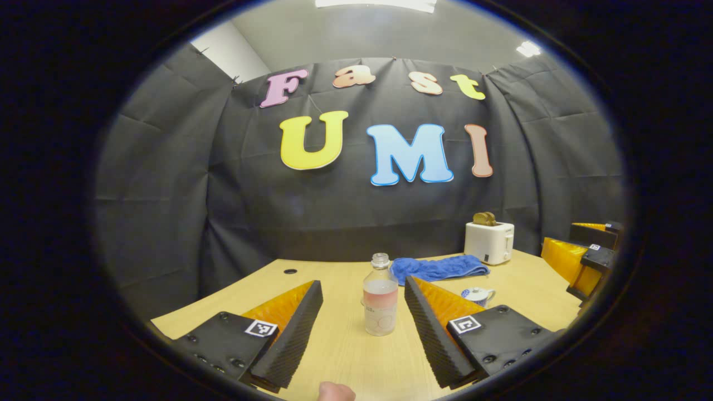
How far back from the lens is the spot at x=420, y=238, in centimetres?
I'd say 76.0 centimetres.
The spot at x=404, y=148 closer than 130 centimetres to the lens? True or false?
true
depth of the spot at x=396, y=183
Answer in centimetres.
Close to 76.5 centimetres.
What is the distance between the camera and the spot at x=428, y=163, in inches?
Estimated at 29.7 inches.
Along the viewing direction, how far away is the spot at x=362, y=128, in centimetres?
Estimated at 77.3 centimetres.
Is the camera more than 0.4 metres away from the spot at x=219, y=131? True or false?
true
